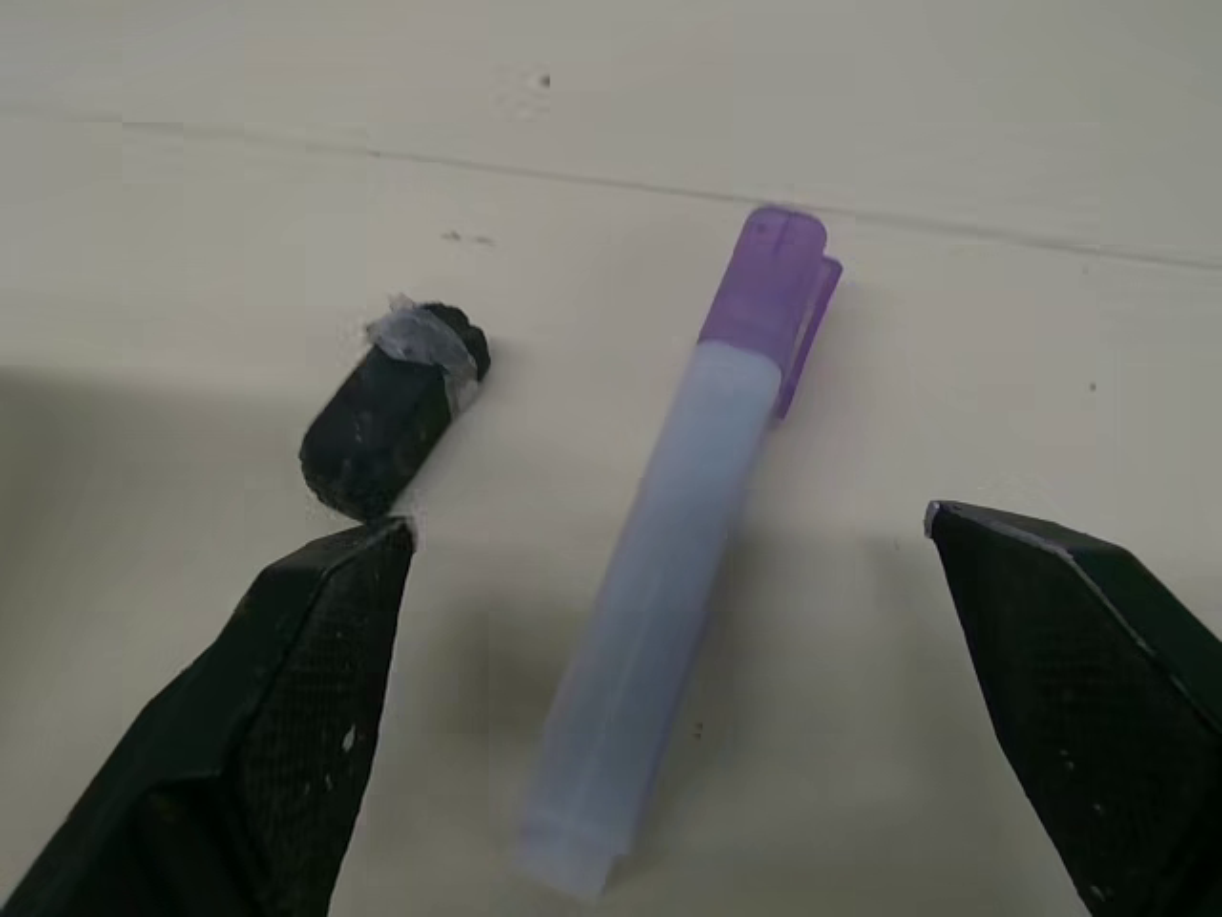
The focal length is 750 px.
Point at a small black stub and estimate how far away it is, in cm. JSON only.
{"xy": [392, 409], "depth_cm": 12.8}
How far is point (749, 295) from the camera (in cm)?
13.4
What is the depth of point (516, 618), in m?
0.122
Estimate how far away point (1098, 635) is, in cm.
6.8
